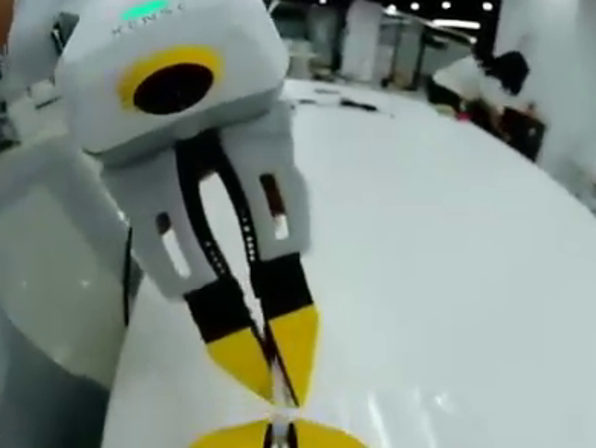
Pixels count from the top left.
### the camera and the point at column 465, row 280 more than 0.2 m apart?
Yes

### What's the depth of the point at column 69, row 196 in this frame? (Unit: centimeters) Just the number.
28.4

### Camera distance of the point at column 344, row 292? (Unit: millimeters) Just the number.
315

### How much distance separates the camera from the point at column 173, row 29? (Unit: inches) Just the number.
2.6

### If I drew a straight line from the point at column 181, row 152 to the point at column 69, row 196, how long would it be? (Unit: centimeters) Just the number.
25.1

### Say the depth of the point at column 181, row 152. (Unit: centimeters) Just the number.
12.6

